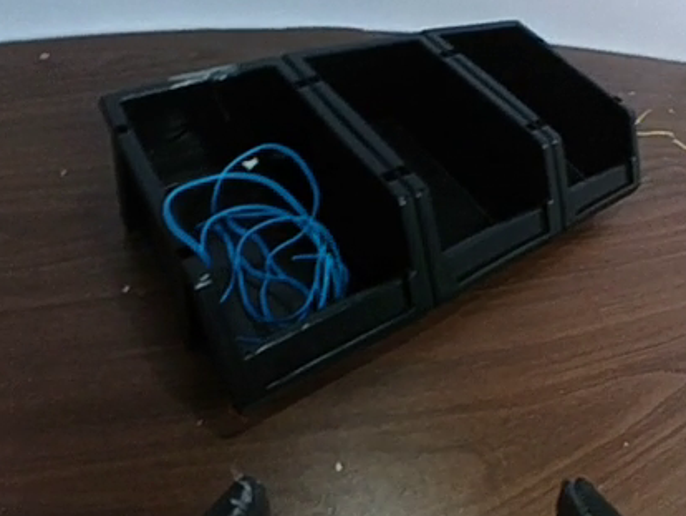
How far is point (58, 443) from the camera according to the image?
24.3 cm

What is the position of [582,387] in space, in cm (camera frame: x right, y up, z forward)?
(14.5, -8.2, 31.5)

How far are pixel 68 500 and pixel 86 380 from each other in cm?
6.4

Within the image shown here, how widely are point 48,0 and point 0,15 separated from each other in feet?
0.174

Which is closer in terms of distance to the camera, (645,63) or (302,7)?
(302,7)

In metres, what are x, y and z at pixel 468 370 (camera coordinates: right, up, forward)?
(0.071, -0.066, 0.312)

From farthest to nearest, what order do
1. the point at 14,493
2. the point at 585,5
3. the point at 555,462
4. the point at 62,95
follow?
the point at 585,5 > the point at 62,95 > the point at 555,462 > the point at 14,493

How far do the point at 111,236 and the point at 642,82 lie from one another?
0.638 metres

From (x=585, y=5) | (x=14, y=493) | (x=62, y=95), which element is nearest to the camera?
(x=14, y=493)

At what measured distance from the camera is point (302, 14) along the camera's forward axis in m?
0.545

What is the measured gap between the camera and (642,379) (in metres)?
0.326

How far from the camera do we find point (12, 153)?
353mm

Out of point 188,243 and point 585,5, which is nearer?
point 188,243

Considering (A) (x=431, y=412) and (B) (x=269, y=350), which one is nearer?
(B) (x=269, y=350)

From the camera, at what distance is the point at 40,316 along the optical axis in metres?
0.283

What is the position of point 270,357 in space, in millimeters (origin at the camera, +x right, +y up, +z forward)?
(-33, -45, 250)

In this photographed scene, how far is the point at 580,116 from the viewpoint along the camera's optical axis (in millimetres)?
428

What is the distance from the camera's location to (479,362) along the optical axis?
0.316 meters

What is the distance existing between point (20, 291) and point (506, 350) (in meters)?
0.290

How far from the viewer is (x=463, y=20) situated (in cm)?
60.2

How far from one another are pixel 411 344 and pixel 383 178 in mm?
98

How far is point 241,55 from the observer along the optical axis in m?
0.473

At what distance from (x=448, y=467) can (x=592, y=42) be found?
0.645 metres
